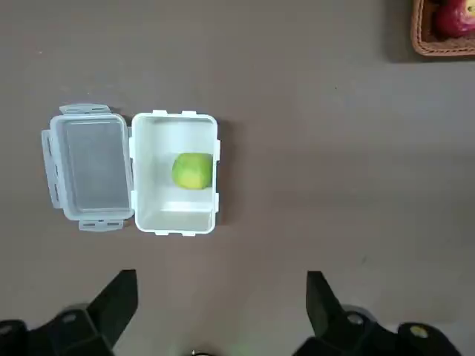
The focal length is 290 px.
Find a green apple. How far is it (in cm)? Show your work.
Pixel: (191, 170)
Endpoints: (172, 170), (211, 170)
Size in the image = 211 - 172 = 39 px
True size ≈ 7.4 cm
Distance from the camera = focal length · true size / size in the image = 290 · 7.4 / 39 = 55.0 cm
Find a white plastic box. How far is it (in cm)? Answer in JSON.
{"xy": [90, 148], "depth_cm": 60.9}
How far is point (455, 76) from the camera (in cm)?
59.1
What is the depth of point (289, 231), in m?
0.650
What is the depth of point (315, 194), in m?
0.634
